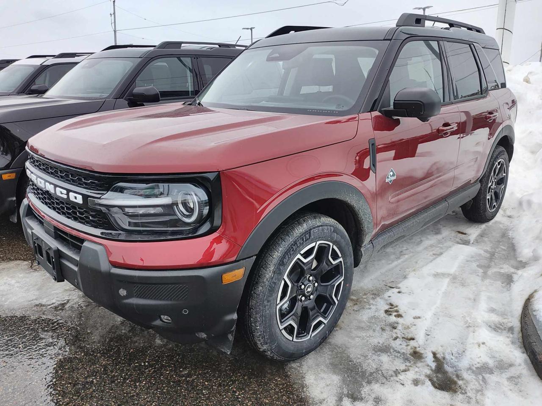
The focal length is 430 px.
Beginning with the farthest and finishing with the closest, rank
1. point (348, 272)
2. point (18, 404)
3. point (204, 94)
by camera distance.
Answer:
1. point (204, 94)
2. point (348, 272)
3. point (18, 404)

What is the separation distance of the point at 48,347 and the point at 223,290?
136 centimetres

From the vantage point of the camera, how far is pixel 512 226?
4.53 m

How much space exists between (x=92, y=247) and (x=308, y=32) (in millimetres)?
2319

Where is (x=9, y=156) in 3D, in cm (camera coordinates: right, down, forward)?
(-232, -41, 382)

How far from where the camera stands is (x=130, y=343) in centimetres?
258

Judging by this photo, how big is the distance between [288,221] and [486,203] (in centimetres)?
307

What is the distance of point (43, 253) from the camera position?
230 cm

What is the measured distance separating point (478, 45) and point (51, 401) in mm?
4384

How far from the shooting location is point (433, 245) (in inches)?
160

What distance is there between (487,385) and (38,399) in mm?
2276

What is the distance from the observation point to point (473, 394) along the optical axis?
2166 millimetres

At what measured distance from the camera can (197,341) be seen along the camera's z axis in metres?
2.06

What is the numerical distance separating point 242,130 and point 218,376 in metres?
1.32

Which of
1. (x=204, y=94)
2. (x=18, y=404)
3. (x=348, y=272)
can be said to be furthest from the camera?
(x=204, y=94)

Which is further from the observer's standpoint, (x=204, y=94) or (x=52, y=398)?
(x=204, y=94)

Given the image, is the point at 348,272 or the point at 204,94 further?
the point at 204,94

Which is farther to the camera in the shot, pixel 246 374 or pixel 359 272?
pixel 359 272

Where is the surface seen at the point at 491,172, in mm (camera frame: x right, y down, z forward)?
(2228, -310, 4348)

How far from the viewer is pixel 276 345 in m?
2.22

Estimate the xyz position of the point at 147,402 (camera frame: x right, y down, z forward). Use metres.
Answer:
(-0.61, 0.99, 2.13)

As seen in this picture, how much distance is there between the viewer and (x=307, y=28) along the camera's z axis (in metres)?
3.78

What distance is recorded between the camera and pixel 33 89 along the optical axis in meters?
6.38
